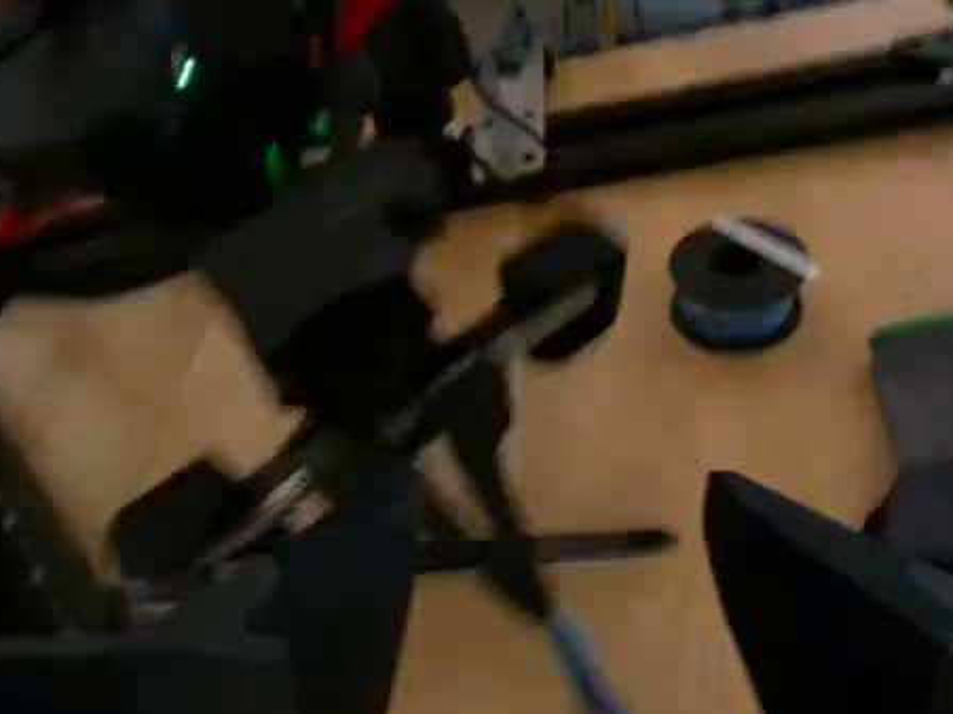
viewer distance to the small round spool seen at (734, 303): 32.8 centimeters
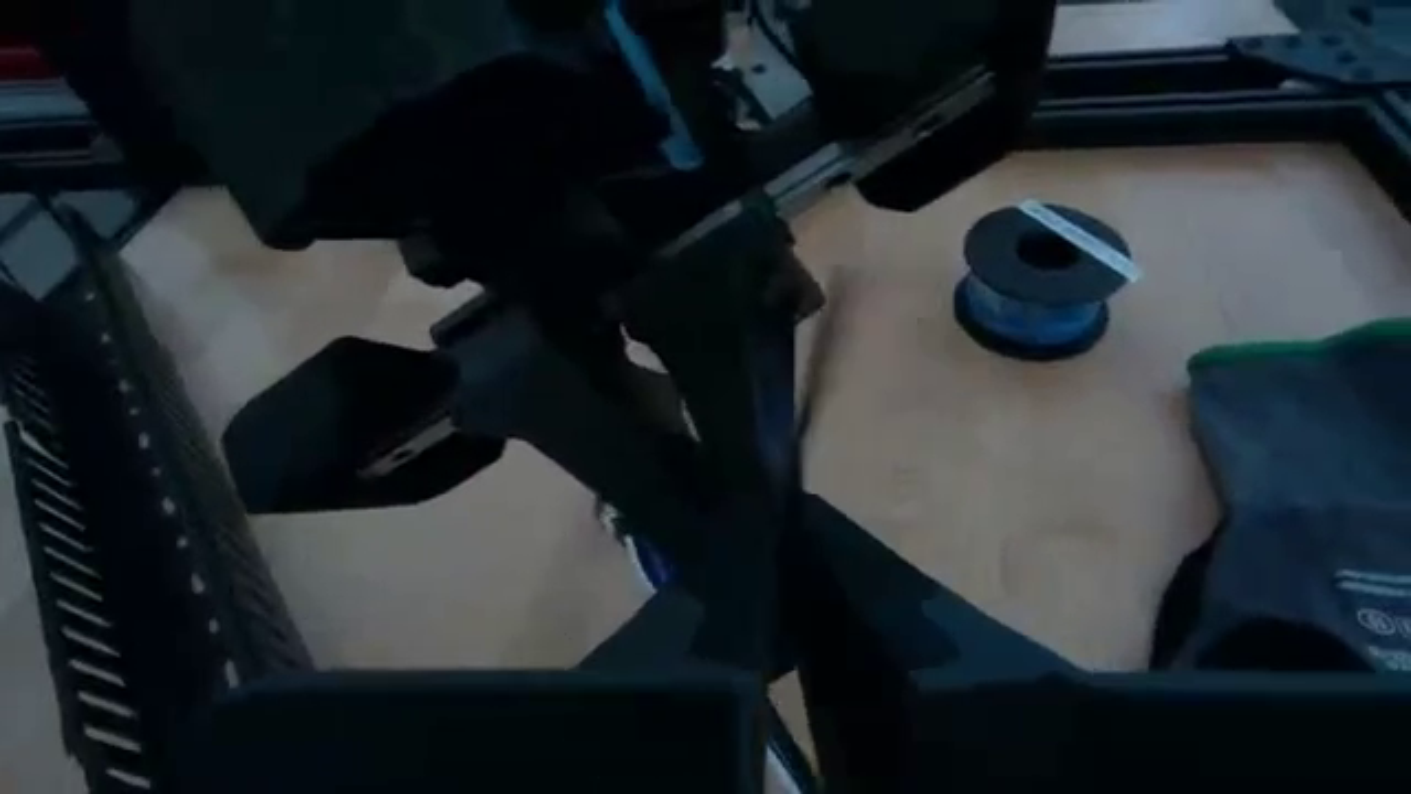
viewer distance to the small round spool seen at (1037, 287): 29.3 centimeters
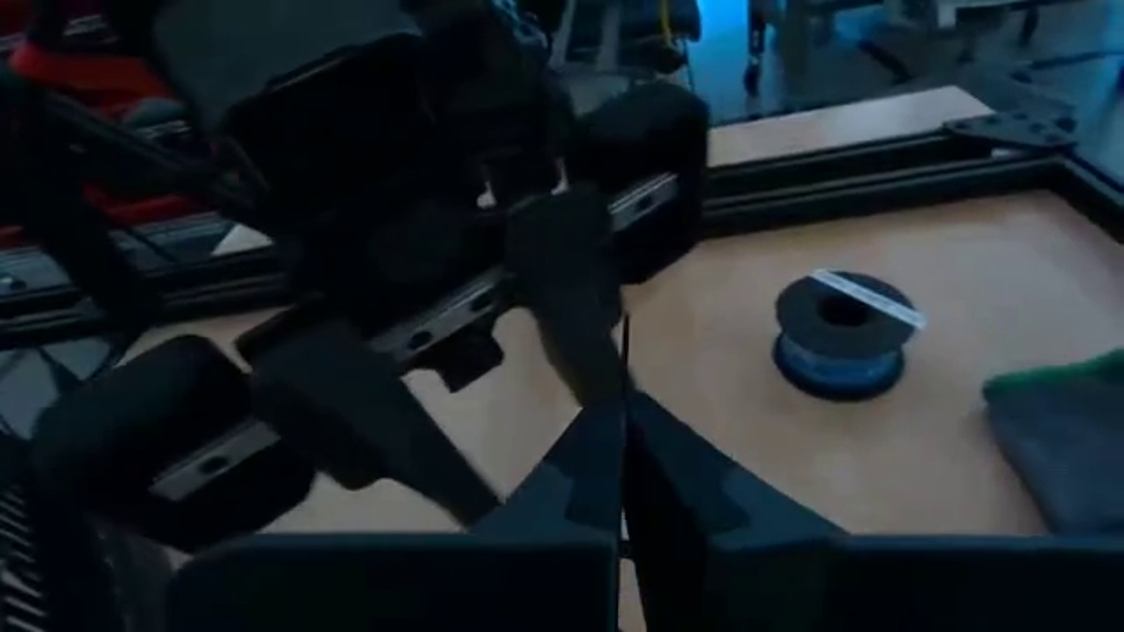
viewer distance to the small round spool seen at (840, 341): 28.5 centimeters
